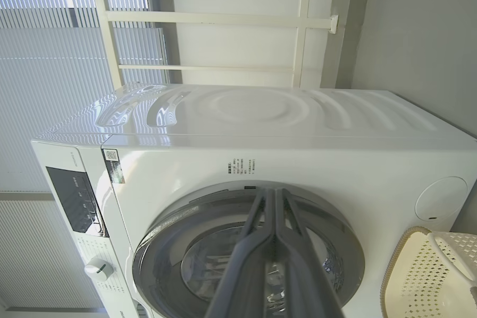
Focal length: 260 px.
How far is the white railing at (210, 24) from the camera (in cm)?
104.1
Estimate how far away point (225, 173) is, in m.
0.434
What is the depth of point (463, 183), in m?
0.470
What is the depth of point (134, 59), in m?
1.202
